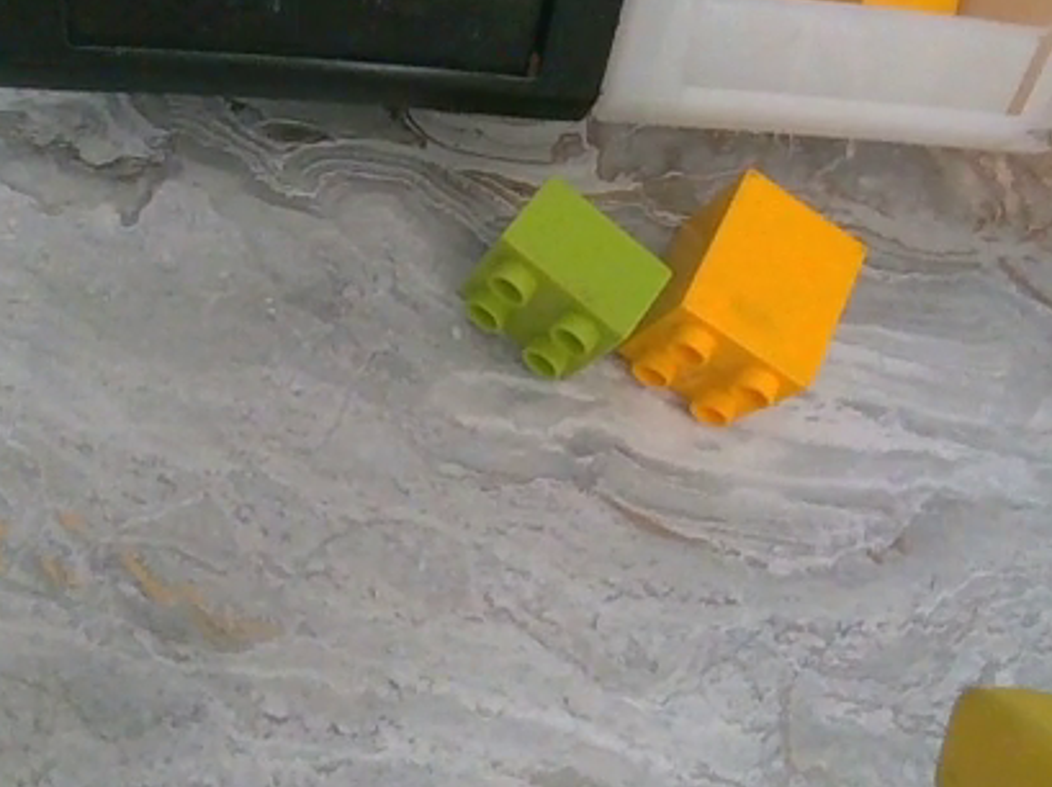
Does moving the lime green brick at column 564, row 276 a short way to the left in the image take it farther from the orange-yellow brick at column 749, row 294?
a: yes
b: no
a: yes
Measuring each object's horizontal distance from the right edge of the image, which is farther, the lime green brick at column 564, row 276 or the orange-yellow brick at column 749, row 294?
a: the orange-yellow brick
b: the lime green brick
b: the lime green brick
